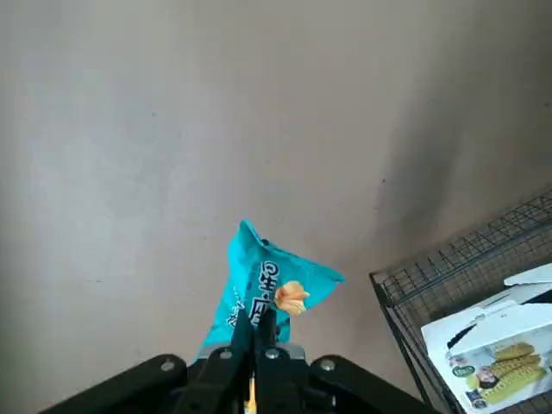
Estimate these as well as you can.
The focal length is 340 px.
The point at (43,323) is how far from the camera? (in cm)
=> I'd say 43.3 cm.
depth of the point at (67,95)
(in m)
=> I'd estimate 0.350 m.
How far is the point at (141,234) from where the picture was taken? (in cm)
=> The point at (141,234) sits about 38.3 cm away.
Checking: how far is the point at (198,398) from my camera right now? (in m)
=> 0.080 m, roughly.
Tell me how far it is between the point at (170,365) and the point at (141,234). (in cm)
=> Roughly 30.7 cm in a straight line.
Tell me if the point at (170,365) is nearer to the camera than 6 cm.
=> No
